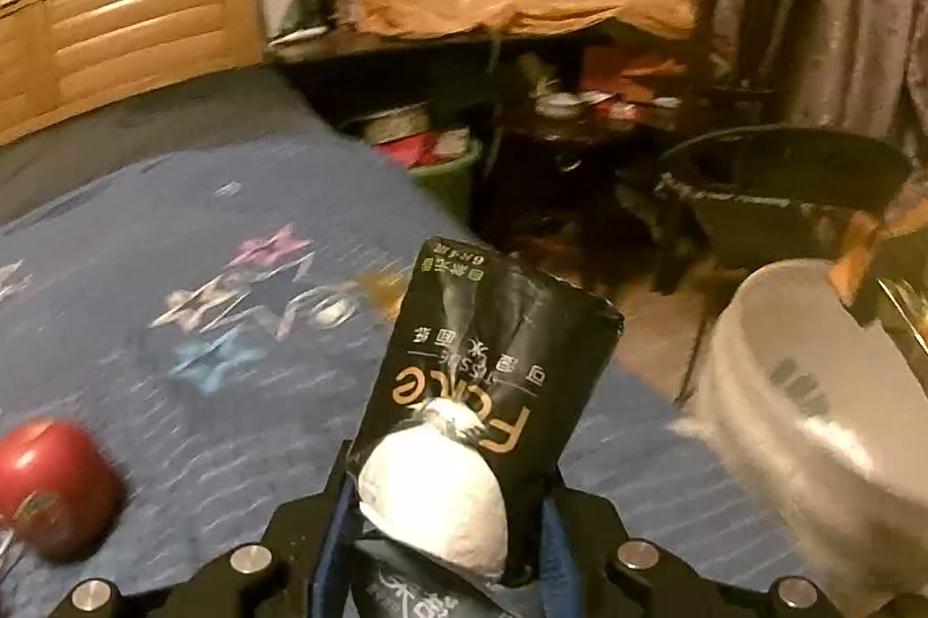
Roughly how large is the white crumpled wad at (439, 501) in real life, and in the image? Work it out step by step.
Physical span ~ 2.5 cm
Edge pixels: (418, 550), (477, 414)
Span in the image = sqrt((477 - 418)**2 + (550 - 414)**2) = 148 px
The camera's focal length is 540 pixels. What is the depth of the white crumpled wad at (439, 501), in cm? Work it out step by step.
Distance = focal length * physical span / span in the image = 540 * 2.5 / 148 = 9.1 cm
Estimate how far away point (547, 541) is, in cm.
8.8
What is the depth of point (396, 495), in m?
0.09
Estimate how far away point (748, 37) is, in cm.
97.5
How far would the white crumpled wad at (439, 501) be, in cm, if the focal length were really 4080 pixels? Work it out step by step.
Distance = focal length * physical span / span in the image = 4080 * 2.5 / 148 = 68.9 cm
